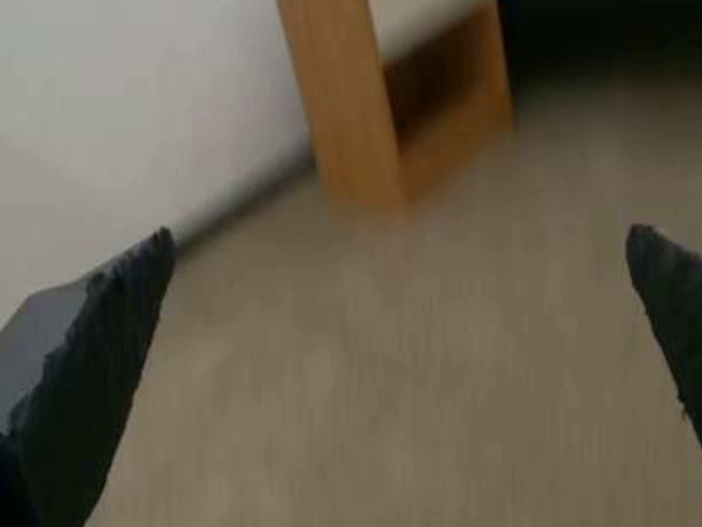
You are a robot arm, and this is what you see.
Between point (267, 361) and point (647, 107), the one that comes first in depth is point (267, 361).
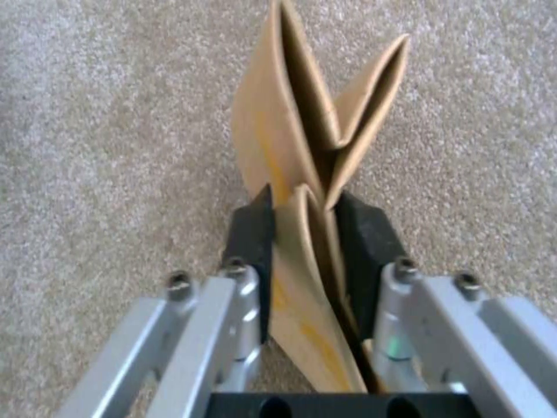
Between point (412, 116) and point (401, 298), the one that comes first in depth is point (401, 298).
